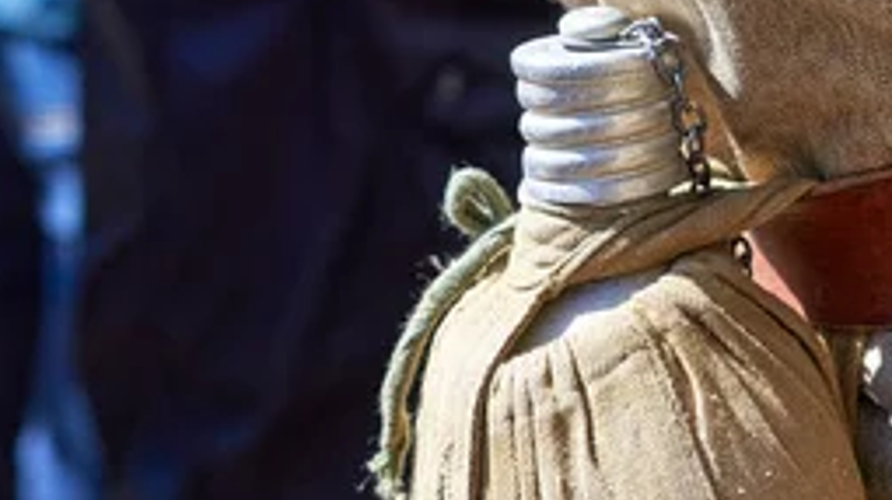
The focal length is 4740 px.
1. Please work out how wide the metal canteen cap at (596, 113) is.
about 2.8 cm
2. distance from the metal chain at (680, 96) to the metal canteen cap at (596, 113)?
about 1.8 cm
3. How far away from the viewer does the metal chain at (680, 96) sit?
about 90.9 cm
